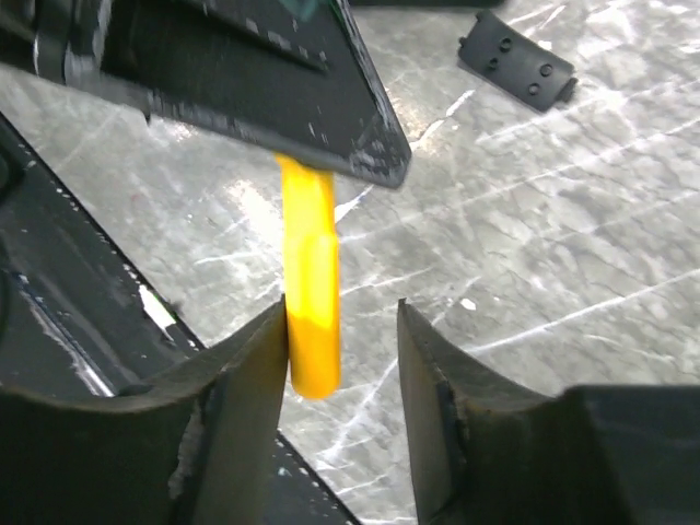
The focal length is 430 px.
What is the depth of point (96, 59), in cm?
7.9
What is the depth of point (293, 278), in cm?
12.7
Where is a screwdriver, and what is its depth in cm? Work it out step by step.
Location: (312, 265)
Endpoints: (285, 278), (338, 274)
Apparent size = sqrt((338 - 285)**2 + (278 - 274)**2) = 53 px
Physical size ~ 1.6 cm
Distance from the camera = focal length * physical size / apparent size = 430 * 1.6 / 53 = 13.0 cm
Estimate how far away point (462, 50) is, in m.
0.228
